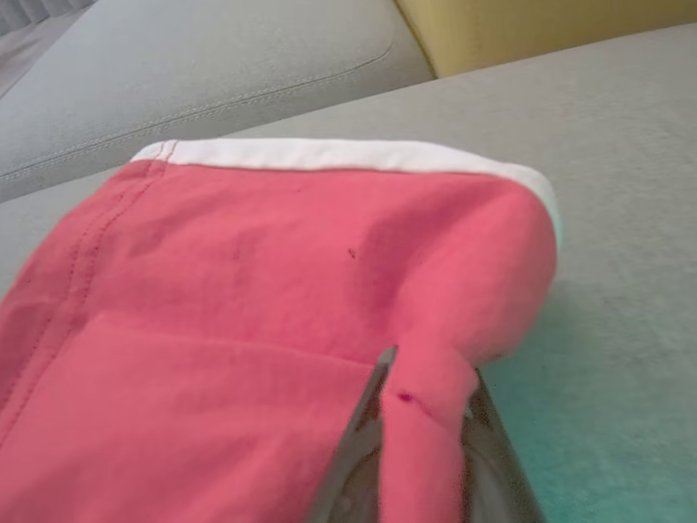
From where this photo was taken, how far away is the spot at pixel [103, 417]? A rough figure will do.
Answer:
4 in.
Kindly provide the distance between the spot at pixel [7, 443] and the spot at pixel [103, 417]. A rough figure will do.
Answer:
1 in.
Q: distance between the spot at pixel [655, 200] and the spot at pixel [339, 207]? A rough figure will do.
Answer:
5 in.
Say the depth of the spot at pixel [415, 453]. A rough figure will do.
Answer:
3 in.
Looking at this photo, what's the depth of the spot at pixel [578, 359]? A rough figure will do.
Answer:
5 in.
